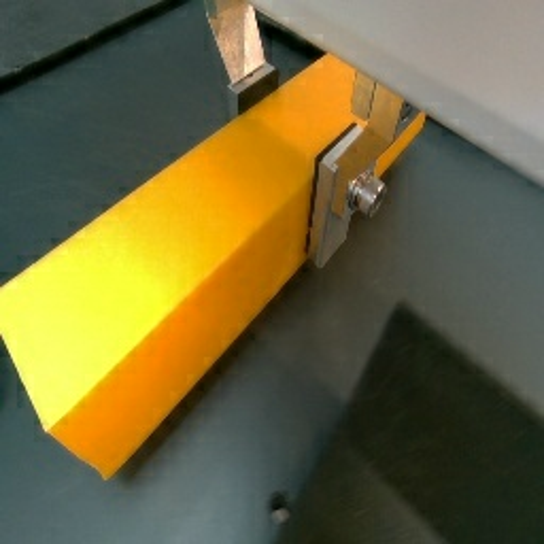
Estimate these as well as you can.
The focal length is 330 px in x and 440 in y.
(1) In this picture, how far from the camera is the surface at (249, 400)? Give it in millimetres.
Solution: It's 128 mm away.
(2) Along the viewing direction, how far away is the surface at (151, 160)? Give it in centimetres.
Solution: Depth: 19.6 cm.
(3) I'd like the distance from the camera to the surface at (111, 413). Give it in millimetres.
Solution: About 84 mm.
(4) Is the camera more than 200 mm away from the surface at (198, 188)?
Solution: no
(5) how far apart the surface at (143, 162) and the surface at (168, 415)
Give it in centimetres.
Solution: ~11.9 cm
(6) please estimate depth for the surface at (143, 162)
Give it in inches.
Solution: Depth: 7.7 in.
